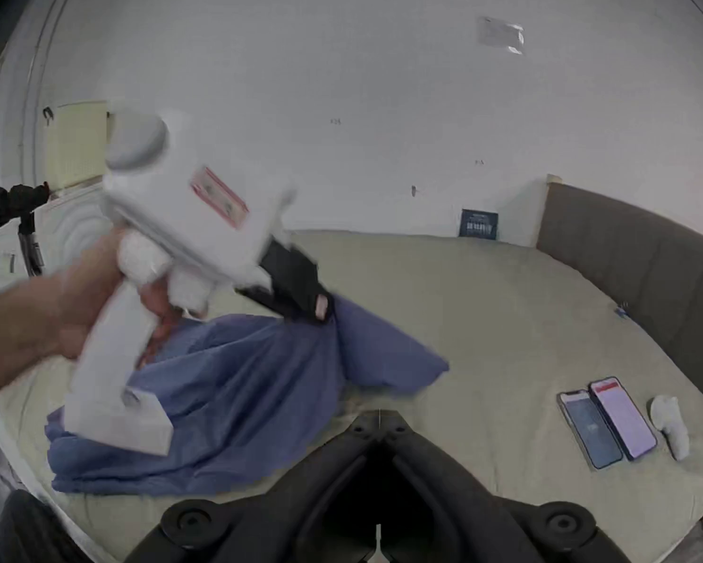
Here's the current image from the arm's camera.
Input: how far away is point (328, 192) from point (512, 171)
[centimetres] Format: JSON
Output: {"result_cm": 81.1}
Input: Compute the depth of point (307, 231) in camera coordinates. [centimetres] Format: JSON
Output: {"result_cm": 111.4}
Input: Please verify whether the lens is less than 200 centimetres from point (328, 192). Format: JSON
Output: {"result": true}
